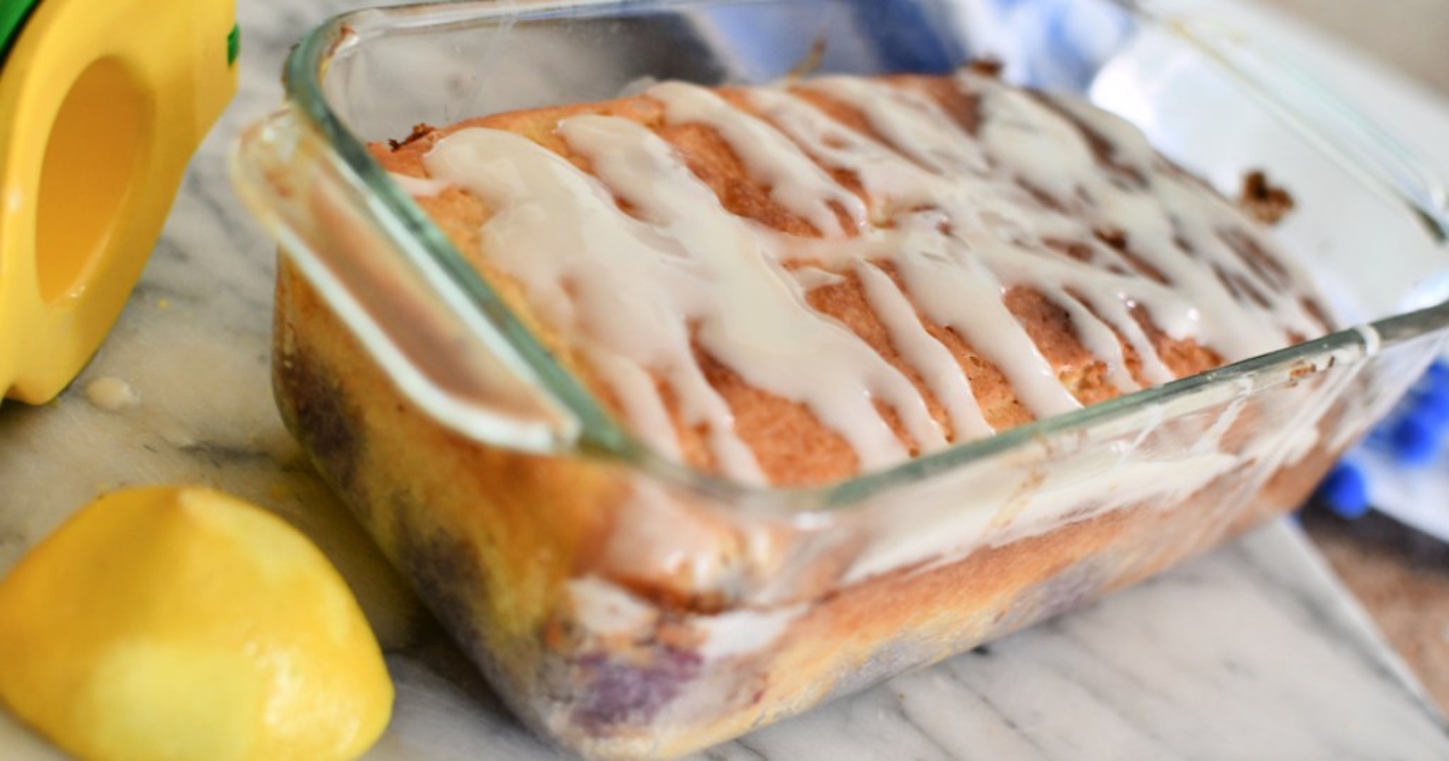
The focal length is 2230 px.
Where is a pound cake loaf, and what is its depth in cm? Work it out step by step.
Location: (810, 386)
Opposite edges: (324, 466), (1318, 306)
Apparent size = sqrt((1318 - 324)^2 + (466 - 306)^2) = 1007 px
Actual size: about 19.0 cm
Depth = focal length * actual size / apparent size = 2230 * 19.0 / 1007 = 42.1 cm
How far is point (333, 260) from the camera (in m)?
0.37
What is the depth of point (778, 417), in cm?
39.9
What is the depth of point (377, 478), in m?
0.42
